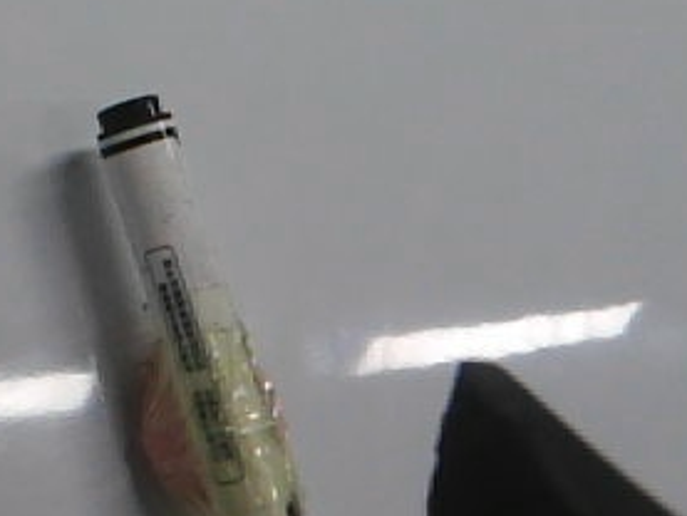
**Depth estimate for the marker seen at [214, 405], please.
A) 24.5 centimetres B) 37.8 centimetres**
A

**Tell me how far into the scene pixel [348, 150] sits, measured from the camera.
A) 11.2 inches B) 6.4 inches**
A

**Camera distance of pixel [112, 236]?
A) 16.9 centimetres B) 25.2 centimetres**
B

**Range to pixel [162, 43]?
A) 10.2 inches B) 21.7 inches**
A

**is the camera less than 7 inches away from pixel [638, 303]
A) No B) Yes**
A

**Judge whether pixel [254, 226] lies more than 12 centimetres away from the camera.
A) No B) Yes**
B

